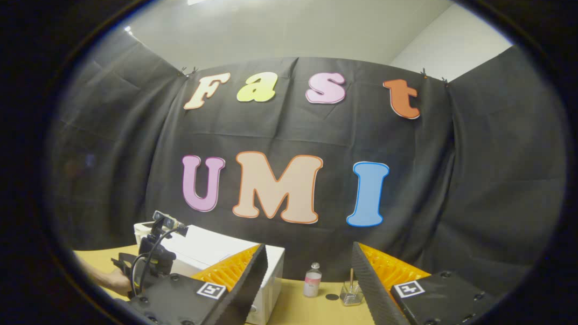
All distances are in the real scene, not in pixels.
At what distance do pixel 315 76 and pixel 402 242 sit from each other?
891mm

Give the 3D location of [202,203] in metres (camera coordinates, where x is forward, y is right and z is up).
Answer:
(0.682, -0.396, -0.198)

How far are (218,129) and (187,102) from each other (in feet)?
1.080

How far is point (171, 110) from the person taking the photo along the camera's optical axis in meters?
0.776

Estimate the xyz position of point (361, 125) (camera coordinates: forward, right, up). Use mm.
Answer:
(601, 271, 163)

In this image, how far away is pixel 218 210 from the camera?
669mm

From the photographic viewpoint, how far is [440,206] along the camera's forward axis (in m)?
0.477

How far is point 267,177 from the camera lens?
644 mm

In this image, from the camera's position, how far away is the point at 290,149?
64.0 centimetres

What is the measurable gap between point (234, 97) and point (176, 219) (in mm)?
708

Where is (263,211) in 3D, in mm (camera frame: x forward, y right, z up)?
(634, -101, -210)

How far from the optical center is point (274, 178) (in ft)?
2.100

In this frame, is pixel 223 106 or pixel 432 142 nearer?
pixel 432 142

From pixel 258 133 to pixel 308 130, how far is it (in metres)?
0.196

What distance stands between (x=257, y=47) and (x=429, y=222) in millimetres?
1764

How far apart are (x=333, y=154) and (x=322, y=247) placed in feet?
1.355

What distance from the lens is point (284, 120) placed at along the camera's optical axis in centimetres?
66.1

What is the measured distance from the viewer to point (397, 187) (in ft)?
1.826

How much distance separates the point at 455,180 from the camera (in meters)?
0.442

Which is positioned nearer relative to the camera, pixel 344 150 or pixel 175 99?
pixel 344 150

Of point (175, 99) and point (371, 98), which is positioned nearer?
point (371, 98)
